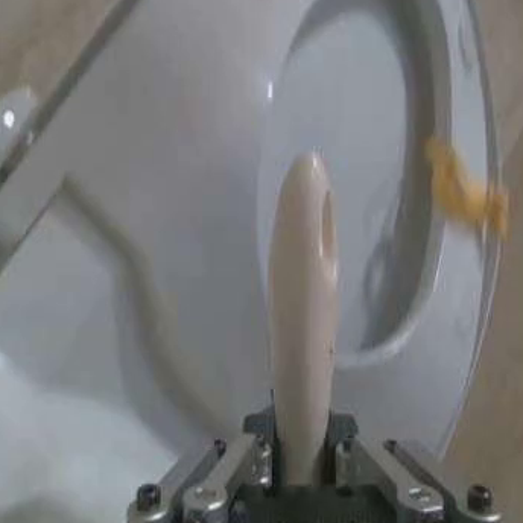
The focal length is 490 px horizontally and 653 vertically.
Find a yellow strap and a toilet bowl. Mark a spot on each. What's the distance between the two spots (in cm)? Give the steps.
Yellow strap: at (473, 202), depth ≈ 46.1 cm
Toilet bowl: at (70, 336), depth ≈ 31.7 cm
Offset in the image plane ≈ 32.8 cm
Depth offset = 46.1 − 31.7 = 14.4 cm
Distance = √(offset in the image plane² + depth offset²) = √(32.8² + 14.4²) = 35.8 cm
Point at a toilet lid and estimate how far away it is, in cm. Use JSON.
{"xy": [263, 31], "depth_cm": 30.6}
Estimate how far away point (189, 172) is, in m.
0.302
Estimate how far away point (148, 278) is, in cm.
31.9
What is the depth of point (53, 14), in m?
0.508
